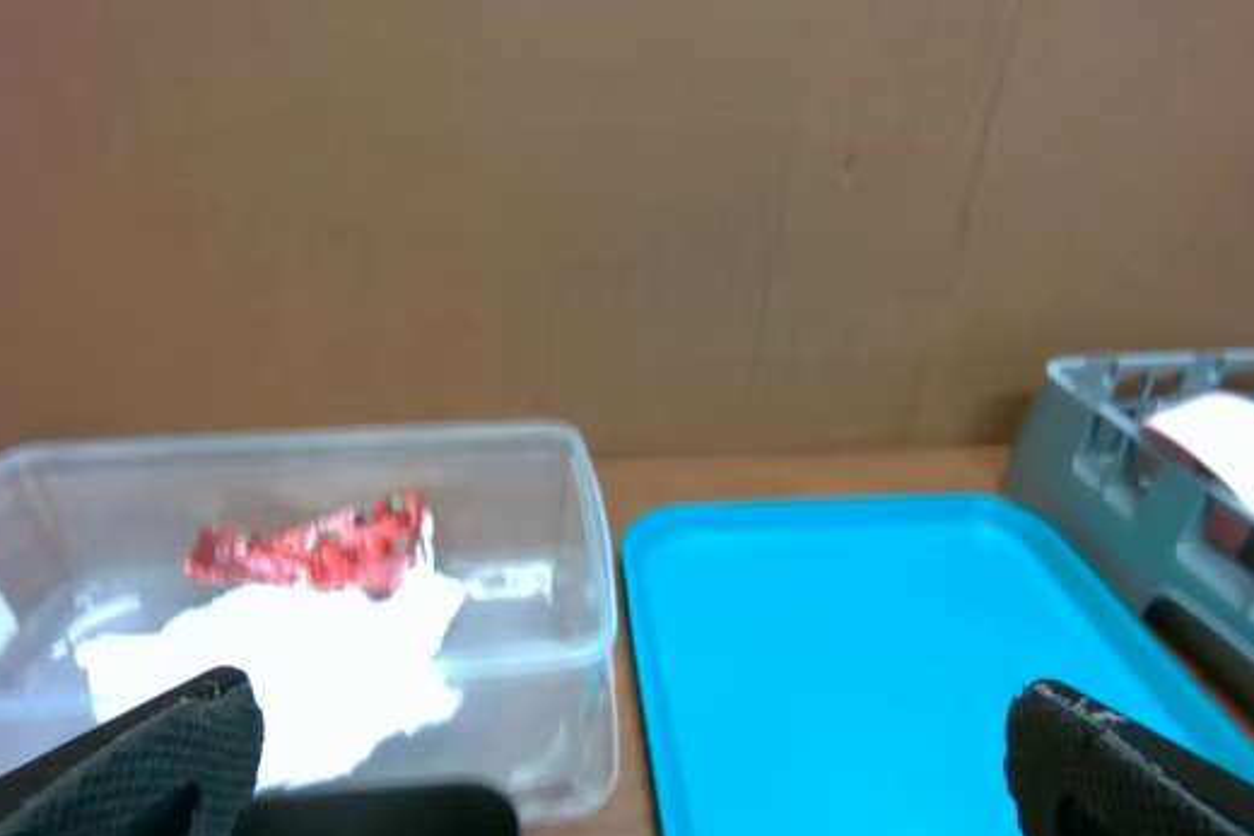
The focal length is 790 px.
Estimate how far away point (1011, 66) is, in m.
0.52
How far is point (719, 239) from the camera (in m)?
0.56
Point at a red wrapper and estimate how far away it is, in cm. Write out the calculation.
Location: (355, 545)
Edges: (198, 580), (420, 537)
Apparent span = √((420 − 198)² + (580 − 537)²) = 226 px
Actual span ≈ 12.2 cm
Distance = focal length × actual span / apparent span = 790 × 12.2 / 226 = 42.6 cm
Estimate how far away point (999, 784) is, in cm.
38.7
